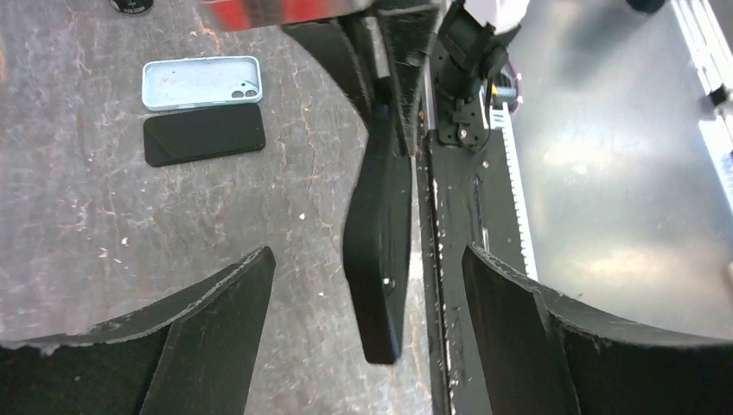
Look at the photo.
**Question:** From where this photo was taken, how far away is the spot at (330, 144) in m?
**Answer:** 0.51

**Question:** Find which of the spot at (90, 223) and the spot at (608, 274) lies farther from the camera.
**Answer:** spot at (608, 274)

**Question:** How long would a straight line from the spot at (461, 201) to the spot at (90, 223) be in m?
**Answer:** 0.45

